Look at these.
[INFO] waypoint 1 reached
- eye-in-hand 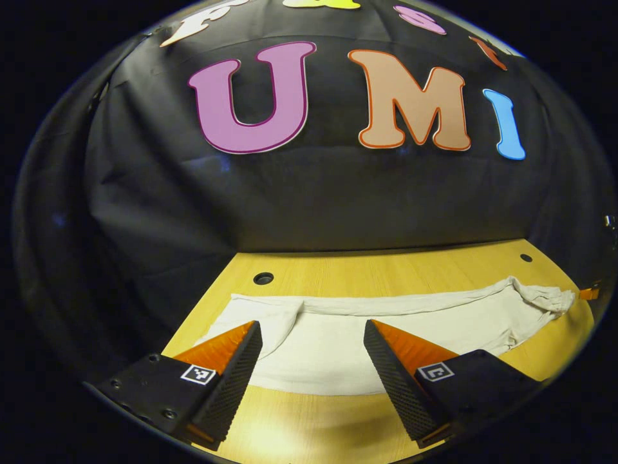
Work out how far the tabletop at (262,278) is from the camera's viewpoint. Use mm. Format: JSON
{"value_mm": 509}
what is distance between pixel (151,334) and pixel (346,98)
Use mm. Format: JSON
{"value_mm": 997}
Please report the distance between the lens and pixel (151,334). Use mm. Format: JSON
{"value_mm": 497}
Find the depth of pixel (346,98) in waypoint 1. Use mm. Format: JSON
{"value_mm": 339}
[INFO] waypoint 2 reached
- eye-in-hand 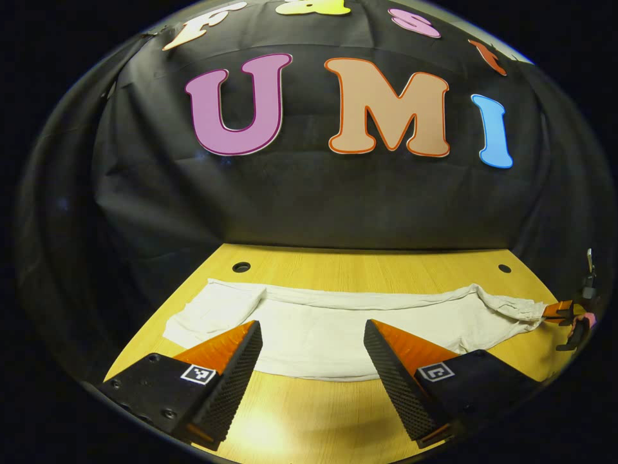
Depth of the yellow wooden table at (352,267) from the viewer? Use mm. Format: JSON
{"value_mm": 539}
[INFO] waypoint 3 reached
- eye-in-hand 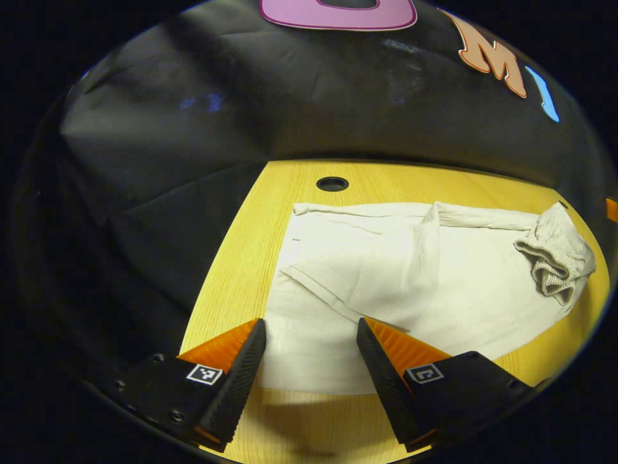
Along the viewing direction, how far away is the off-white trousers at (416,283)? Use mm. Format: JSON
{"value_mm": 167}
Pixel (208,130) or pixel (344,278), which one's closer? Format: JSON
{"value": "pixel (344,278)"}
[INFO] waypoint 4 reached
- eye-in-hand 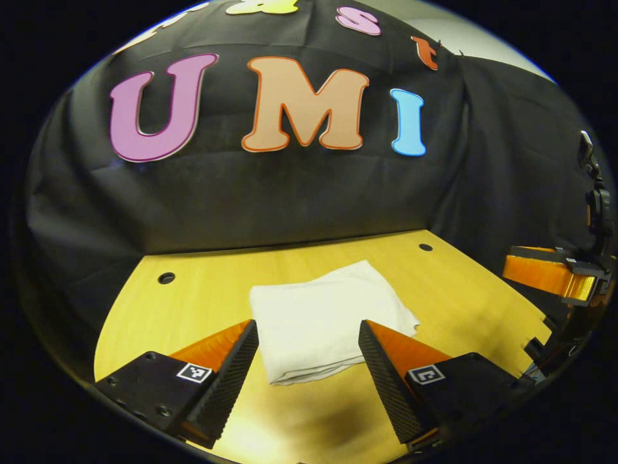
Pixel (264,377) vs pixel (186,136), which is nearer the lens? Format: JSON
{"value": "pixel (264,377)"}
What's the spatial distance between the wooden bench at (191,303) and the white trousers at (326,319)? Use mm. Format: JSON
{"value_mm": 300}
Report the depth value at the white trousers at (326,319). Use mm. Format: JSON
{"value_mm": 347}
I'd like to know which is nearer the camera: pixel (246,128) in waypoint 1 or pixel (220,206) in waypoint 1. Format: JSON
{"value": "pixel (246,128) in waypoint 1"}
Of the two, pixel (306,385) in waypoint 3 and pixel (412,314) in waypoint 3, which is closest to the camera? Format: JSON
{"value": "pixel (306,385) in waypoint 3"}
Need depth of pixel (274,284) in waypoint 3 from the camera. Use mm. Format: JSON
{"value_mm": 189}
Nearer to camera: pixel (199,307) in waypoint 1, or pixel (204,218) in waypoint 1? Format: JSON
{"value": "pixel (199,307) in waypoint 1"}
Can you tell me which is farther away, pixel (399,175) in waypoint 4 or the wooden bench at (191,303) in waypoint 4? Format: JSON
{"value": "pixel (399,175) in waypoint 4"}
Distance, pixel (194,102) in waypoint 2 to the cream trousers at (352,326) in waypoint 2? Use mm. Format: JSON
{"value_mm": 699}
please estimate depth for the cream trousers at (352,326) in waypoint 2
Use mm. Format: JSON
{"value_mm": 348}
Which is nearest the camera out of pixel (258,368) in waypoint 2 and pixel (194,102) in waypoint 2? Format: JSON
{"value": "pixel (258,368) in waypoint 2"}
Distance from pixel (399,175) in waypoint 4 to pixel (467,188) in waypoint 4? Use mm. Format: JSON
{"value_mm": 370}
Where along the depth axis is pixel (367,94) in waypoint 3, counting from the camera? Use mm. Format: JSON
{"value_mm": 284}
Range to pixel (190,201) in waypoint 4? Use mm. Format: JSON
{"value_mm": 460}
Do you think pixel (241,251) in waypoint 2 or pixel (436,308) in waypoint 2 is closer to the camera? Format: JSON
{"value": "pixel (436,308) in waypoint 2"}
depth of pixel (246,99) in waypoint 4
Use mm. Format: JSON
{"value_mm": 356}
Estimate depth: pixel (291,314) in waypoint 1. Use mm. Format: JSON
{"value_mm": 365}
